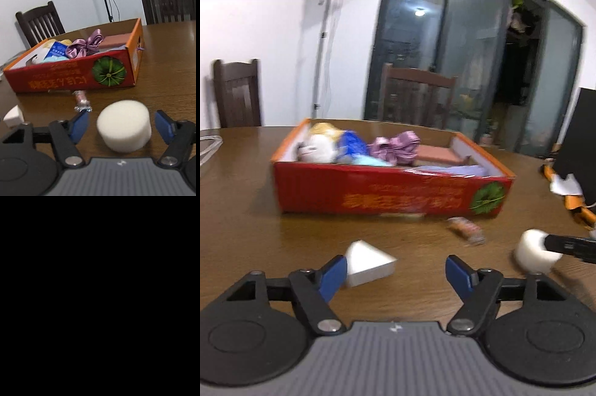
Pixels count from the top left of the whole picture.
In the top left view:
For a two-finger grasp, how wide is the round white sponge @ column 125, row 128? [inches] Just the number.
2

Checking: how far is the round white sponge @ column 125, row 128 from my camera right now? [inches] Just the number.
6

